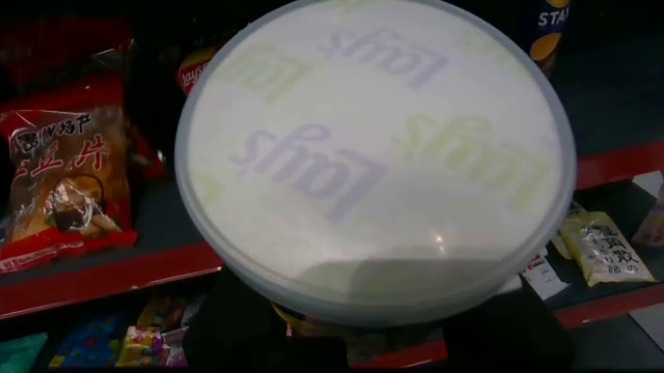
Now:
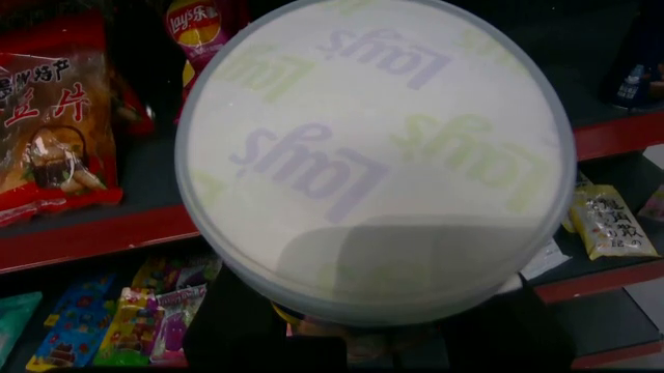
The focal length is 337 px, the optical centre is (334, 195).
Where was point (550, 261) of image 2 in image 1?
[550, 288]
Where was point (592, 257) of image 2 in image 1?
[591, 283]
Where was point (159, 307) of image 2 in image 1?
[164, 345]
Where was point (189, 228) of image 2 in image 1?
[196, 265]
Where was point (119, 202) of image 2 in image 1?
[133, 243]
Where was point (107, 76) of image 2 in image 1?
[123, 126]
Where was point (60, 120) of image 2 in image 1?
[81, 169]
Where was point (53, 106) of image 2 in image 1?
[75, 156]
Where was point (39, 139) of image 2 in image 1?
[62, 187]
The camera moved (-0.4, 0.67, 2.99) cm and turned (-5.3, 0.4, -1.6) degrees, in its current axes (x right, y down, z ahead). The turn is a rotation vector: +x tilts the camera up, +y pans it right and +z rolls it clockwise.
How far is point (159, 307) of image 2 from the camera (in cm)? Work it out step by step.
Match in image 1: (164, 345)
Lens distortion: small
Without the rotation = (164, 345) rotated by (5.3, -0.4, 1.6) degrees = (163, 305)
Parallax in x = 163 - 159 = 4 px, too small to triangulate
Estimated depth ≈ 72.0 cm
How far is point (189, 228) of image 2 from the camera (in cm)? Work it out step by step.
Match in image 1: (196, 265)
Lens distortion: small
Without the rotation = (196, 265) rotated by (5.3, -0.4, 1.6) degrees = (194, 229)
Parallax in x = 194 - 189 = 5 px, too small to triangulate
Estimated depth ≈ 37.9 cm
